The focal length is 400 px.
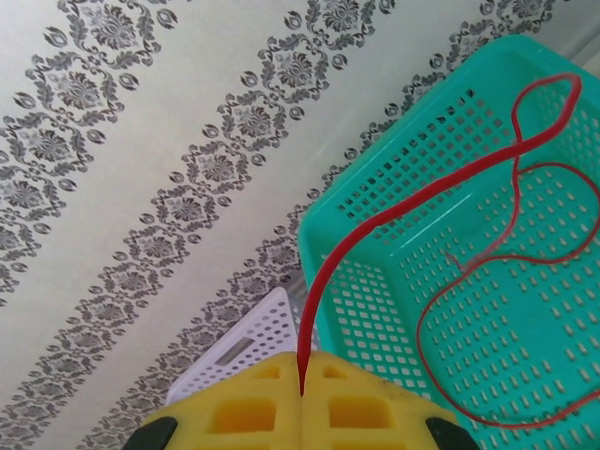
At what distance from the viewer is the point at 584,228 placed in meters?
0.308

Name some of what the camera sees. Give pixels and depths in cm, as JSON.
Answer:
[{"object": "teal basket", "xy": [403, 280], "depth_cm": 41.7}]

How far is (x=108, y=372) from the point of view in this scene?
1.805ft

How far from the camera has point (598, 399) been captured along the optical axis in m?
0.261

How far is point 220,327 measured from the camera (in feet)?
1.786

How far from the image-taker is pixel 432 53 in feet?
1.206

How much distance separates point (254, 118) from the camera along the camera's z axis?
0.367m

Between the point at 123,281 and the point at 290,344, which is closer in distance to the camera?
the point at 123,281

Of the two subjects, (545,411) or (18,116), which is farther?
(18,116)

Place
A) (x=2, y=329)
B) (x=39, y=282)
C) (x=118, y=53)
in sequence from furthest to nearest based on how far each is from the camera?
(x=2, y=329)
(x=39, y=282)
(x=118, y=53)

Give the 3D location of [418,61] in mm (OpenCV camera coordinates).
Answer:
(111, -153, 370)

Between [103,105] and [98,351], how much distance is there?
343 millimetres

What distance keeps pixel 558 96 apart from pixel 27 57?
15.36 inches

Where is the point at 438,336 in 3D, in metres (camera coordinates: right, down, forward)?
(0.128, 0.103, 0.363)

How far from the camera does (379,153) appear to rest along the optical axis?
37.3 cm

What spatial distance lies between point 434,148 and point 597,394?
226mm

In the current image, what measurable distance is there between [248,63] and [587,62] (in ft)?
1.027

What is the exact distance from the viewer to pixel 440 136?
1.196ft
